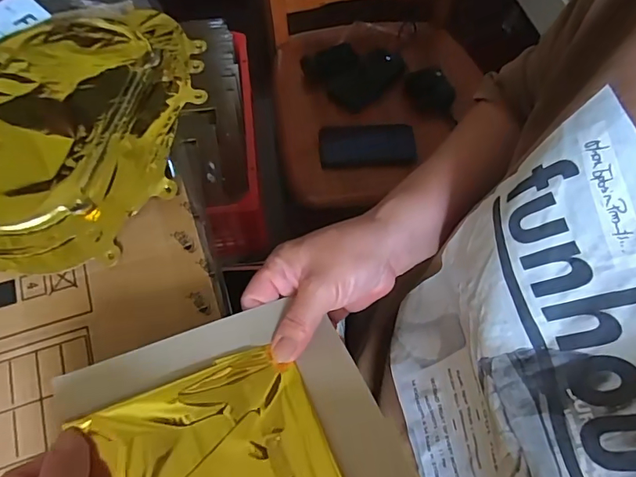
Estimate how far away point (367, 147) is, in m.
0.83
